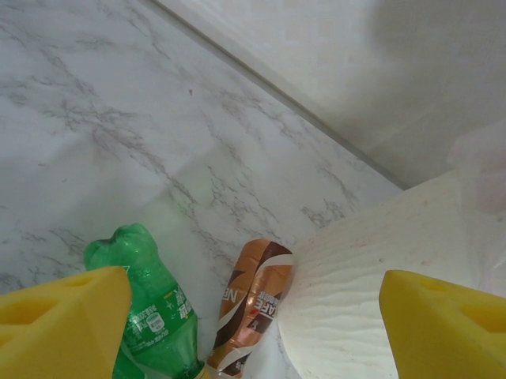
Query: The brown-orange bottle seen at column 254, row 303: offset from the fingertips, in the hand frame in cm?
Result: The move that takes the tool tip to the brown-orange bottle seen at column 254, row 303, in its own frame, is 0.1 cm to the left, 17.7 cm down and 14.1 cm forward.
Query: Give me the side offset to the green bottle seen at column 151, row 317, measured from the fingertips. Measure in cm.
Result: Taken left-right from the claw, the green bottle seen at column 151, row 317 is located 8.4 cm to the left.
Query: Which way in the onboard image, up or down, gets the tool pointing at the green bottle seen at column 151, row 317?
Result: To line up on the green bottle seen at column 151, row 317, the camera view shows the gripper should go down.
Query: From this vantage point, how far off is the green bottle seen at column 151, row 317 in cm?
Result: The range from the camera to the green bottle seen at column 151, row 317 is 24.8 cm.
